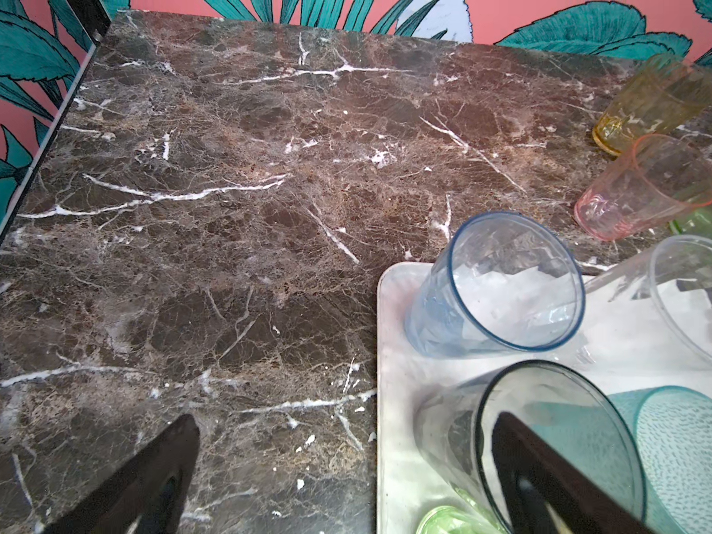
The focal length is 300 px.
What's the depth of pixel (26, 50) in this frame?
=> 358 millimeters
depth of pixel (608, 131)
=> 425 millimeters
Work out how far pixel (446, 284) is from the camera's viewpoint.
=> 179 millimeters
